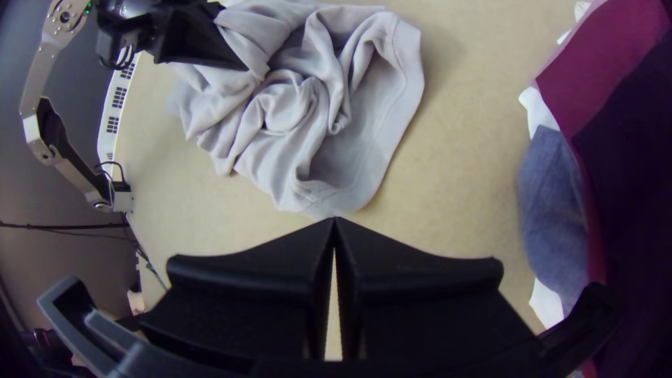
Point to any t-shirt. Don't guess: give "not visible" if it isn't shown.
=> 365,155
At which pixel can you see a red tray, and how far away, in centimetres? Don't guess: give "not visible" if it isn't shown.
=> not visible
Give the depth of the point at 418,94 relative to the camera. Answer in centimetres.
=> 18.5 centimetres
